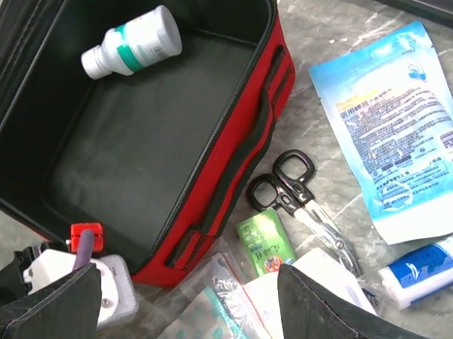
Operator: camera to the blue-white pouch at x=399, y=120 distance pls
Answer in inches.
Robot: around 11.8 in
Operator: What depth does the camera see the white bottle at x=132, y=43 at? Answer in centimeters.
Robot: around 36.6 cm
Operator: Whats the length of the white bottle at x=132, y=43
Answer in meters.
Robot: around 0.106 m
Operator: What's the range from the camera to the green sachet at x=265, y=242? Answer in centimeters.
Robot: around 31.3 cm
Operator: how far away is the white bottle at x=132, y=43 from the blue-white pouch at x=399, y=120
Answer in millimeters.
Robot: around 250 mm
